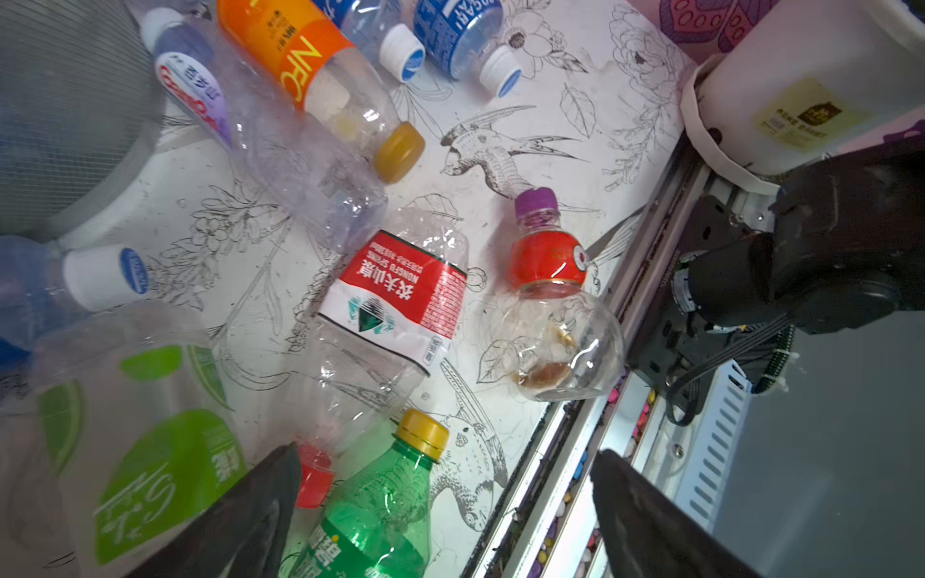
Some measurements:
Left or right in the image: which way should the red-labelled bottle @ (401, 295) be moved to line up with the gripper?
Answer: right
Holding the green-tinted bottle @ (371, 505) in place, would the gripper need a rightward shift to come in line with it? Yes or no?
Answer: no
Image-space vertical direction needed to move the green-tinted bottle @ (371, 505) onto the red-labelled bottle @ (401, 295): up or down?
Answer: up
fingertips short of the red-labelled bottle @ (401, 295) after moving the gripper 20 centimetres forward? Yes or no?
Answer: no
